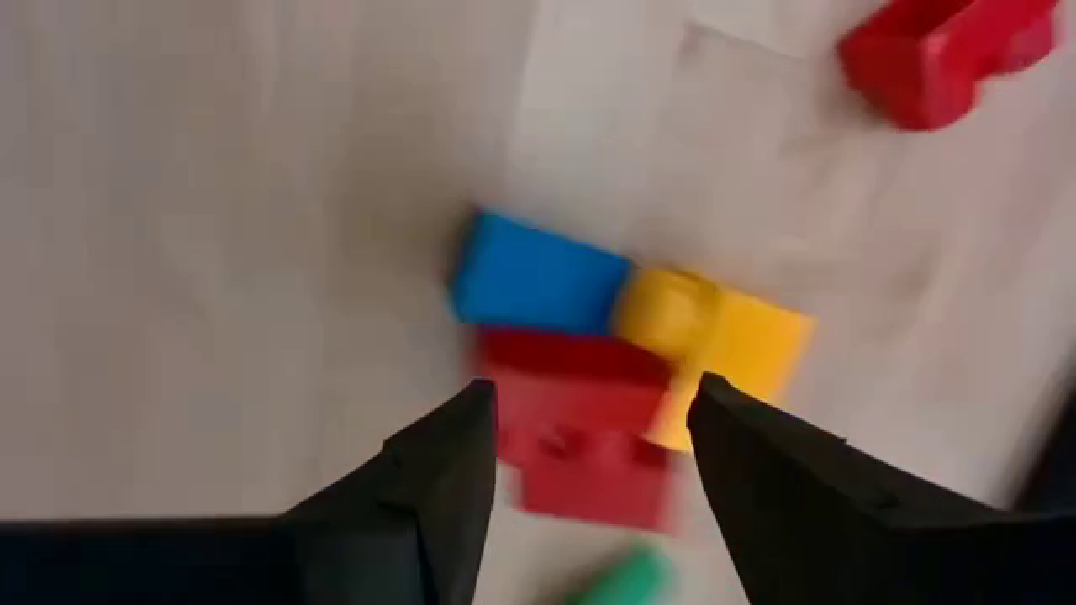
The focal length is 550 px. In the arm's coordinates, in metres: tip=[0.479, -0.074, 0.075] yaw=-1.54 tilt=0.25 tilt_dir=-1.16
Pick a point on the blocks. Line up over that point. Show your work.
Blocks: pixel (614, 360)
Going straight down, the gripper lands at: (529, 314)
Error right in the image ≈ 0.025 m
Error up in the image ≈ -0.013 m
Image right, in the arm's axes = (cos(yaw), sin(yaw)) = (cos(-1.54), sin(-1.54)) = (0.031, -1.000)
Image up, in the arm's axes = (-sin(yaw), cos(yaw)) = (1.000, 0.031)
Move = error right × image right + error up × image up = 0.025 × (0.031, -1.000) + (-0.013) × (1.000, 0.031) = (-0.012, -0.025) m
Target = tip + move = (0.479, -0.074) + (-0.012, -0.025) = (0.467, -0.099) m
Distance to move = √((-0.012)² + (-0.025)²) = 0.028 m
Lined up before the move (within 0.02 m)? 0.028 ≥ 0.02, so no
